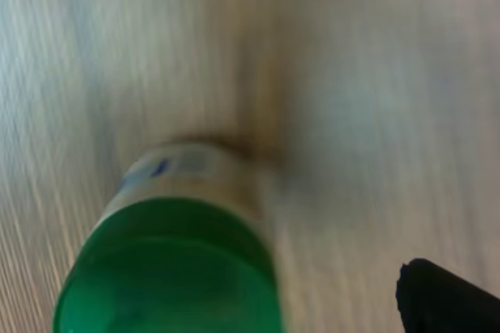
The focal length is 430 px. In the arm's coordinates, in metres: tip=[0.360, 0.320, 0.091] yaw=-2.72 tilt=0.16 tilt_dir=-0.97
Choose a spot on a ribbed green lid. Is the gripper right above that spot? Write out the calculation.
Ribbed green lid: at (167, 297)
Going straight down, the gripper lands at: (199, 230)
Error right in the image ≈ -0.008 m
Error up in the image ≈ -0.015 m
Image right, in the arm's axes = (cos(yaw), sin(yaw)) = (cos(-2.72), sin(-2.72)) = (-0.912, -0.409)
Image up, in the arm's axes = (-sin(yaw), cos(yaw)) = (0.409, -0.912)
Move = error right × image right + error up × image up = -0.008 × (-0.912, -0.409) + (-0.015) × (0.409, -0.912) = (0.001, 0.017) m
Target = tip + move = (0.360, 0.320) + (0.001, 0.017) = (0.361, 0.337) m
Distance to move = √(0.001² + 0.017²) = 0.017 m
Lined up (within 0.02 m)? 0.017 < 0.02, so yes
